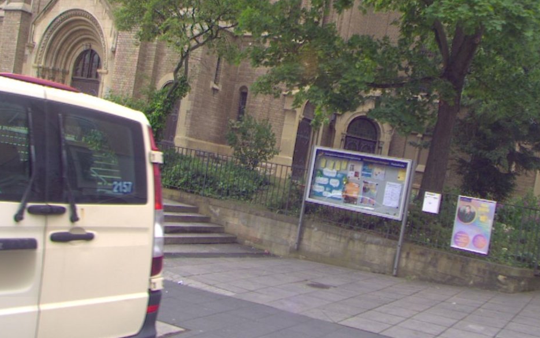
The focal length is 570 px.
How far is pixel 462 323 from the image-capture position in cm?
687

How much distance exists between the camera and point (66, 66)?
23.5 meters

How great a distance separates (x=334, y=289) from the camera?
8.45 meters

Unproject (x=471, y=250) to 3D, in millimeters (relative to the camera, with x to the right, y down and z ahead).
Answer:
(3443, 1337, 9636)

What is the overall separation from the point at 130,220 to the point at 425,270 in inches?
299

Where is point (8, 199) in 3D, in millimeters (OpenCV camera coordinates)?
(-1243, 143, 2730)

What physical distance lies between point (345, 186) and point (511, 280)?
3.38 metres

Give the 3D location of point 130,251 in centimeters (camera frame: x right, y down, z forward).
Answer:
(-83, 47, 338)

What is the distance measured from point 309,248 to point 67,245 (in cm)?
848

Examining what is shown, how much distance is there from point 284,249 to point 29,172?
8.98m

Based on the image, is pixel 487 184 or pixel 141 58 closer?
pixel 141 58

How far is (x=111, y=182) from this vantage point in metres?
3.29

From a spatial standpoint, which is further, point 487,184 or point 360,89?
point 487,184

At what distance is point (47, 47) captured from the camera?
76.1 feet

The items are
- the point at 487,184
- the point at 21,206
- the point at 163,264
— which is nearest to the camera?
the point at 21,206

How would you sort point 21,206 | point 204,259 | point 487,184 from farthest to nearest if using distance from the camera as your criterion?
point 487,184
point 204,259
point 21,206

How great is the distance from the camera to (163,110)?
14503 millimetres

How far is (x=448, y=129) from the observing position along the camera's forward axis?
1253cm

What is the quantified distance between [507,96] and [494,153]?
8.22 meters

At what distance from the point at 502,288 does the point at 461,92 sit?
4709 millimetres

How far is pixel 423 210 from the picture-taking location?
11.7 metres

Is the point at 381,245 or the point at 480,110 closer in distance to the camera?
the point at 381,245

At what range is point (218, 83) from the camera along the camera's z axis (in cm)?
2039
